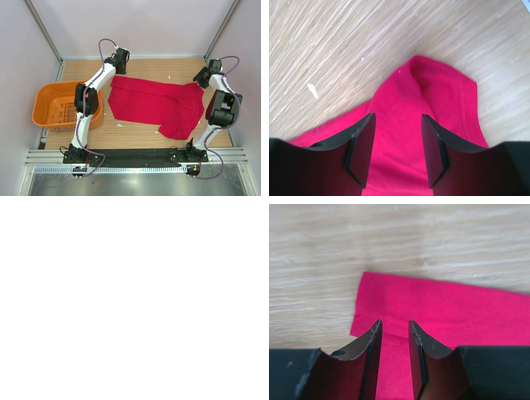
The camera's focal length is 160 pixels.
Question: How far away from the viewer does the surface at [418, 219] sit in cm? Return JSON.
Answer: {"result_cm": 22.0}

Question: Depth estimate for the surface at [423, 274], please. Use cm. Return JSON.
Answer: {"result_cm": 23.2}

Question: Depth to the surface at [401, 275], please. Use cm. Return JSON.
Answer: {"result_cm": 23.4}

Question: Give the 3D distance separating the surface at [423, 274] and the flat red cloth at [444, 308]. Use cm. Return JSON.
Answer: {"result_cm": 5.8}

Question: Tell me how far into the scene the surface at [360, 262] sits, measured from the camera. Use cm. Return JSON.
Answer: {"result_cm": 23.4}

